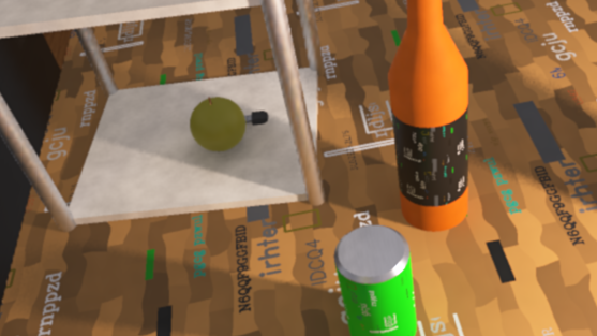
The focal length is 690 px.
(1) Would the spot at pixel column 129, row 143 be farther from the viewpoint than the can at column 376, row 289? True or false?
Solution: true
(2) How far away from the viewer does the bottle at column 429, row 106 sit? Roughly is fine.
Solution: 635 millimeters
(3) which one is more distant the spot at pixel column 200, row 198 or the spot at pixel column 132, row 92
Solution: the spot at pixel column 132, row 92
